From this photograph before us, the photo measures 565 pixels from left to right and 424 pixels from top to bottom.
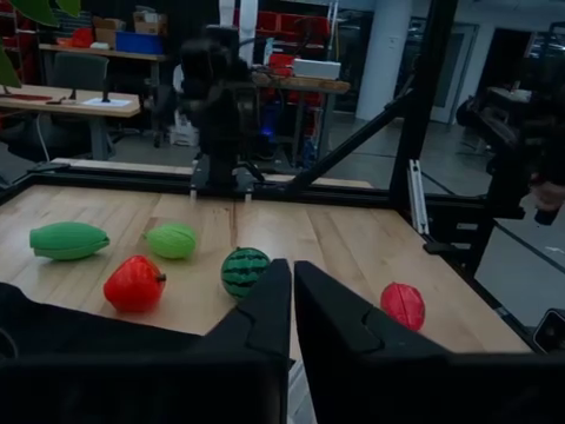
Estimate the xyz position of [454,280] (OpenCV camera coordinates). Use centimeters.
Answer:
(25.3, 10.2, 57.4)

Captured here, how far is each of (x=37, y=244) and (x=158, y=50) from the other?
11.908ft

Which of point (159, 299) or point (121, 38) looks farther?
point (121, 38)

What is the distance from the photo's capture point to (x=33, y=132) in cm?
258.1

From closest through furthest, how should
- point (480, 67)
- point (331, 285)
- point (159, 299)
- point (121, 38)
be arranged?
point (331, 285) < point (159, 299) < point (121, 38) < point (480, 67)

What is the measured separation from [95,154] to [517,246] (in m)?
3.086

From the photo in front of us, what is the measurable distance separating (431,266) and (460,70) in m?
5.452

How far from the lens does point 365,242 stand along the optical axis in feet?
2.177

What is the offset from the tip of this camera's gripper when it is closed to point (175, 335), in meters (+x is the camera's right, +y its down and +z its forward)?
(-0.110, 0.103, 0.263)

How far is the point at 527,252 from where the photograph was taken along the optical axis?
109.83 inches

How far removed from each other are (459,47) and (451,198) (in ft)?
16.924

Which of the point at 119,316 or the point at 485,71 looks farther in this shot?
the point at 485,71

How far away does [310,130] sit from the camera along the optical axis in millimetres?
3610

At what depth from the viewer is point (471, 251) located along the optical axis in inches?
33.01

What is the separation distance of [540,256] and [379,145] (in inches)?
80.04

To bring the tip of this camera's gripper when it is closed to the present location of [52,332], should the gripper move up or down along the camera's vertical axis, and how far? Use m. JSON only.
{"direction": "down", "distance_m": 0.095}

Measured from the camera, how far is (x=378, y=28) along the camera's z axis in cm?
490.2

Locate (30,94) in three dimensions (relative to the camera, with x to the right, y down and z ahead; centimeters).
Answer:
(-159.3, -73.9, 230.0)

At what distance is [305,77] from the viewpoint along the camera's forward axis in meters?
2.648

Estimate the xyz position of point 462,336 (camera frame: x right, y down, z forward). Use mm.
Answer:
(206, 143, 449)

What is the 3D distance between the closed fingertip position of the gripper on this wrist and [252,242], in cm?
50.0

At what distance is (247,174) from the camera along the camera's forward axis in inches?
33.25

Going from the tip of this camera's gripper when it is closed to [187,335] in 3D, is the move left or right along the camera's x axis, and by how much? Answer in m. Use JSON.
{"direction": "left", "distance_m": 0.099}

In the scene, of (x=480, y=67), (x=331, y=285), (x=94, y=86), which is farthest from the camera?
(x=480, y=67)

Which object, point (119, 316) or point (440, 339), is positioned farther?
point (440, 339)

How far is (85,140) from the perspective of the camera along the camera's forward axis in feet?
8.621

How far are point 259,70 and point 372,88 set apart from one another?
117.19 inches
